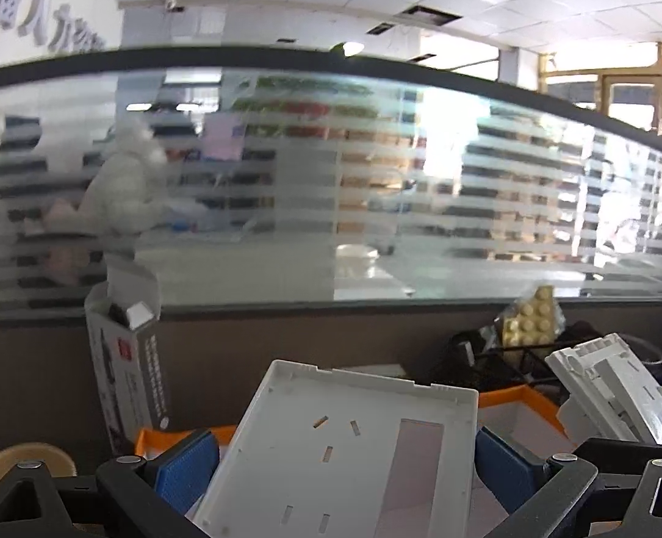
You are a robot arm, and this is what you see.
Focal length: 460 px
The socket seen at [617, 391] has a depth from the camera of 13 centimeters.
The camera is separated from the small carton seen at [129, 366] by 30 centimeters.
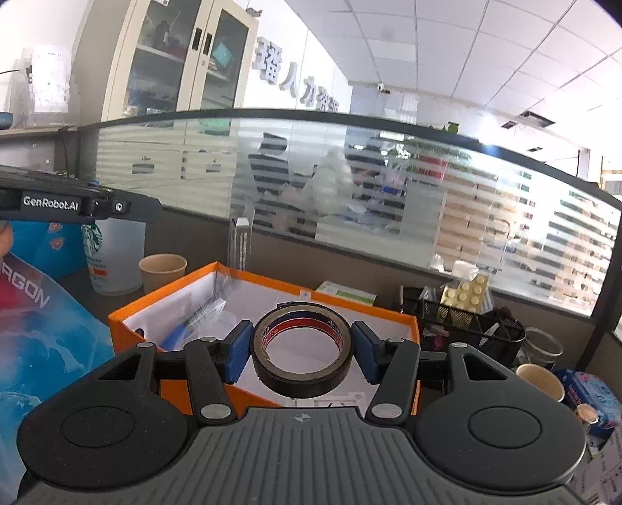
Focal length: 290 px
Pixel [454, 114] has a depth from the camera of 393 centimeters.
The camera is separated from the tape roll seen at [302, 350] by 38 centimeters.
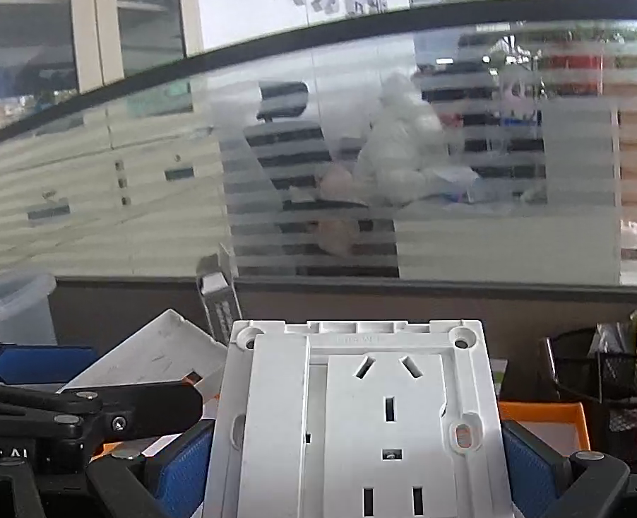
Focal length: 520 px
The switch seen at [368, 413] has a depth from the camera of 12 centimeters.
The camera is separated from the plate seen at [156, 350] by 24 centimeters.
